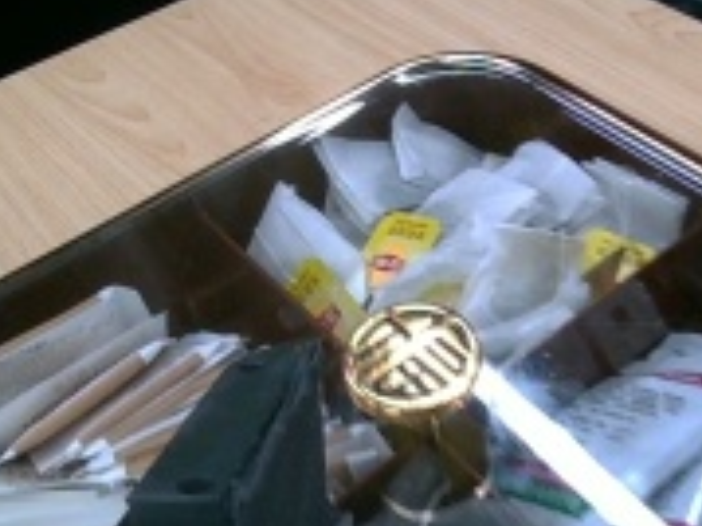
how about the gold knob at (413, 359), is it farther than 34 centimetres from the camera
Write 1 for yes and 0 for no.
0
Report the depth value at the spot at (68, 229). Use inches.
About 15.2 inches from the camera.
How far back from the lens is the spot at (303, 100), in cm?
It's roughly 42.8 centimetres from the lens.
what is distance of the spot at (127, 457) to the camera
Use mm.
Maybe 243 millimetres.
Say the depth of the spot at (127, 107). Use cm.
44.5 centimetres from the camera.
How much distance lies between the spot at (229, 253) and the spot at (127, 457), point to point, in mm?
Best guess: 74 millimetres.
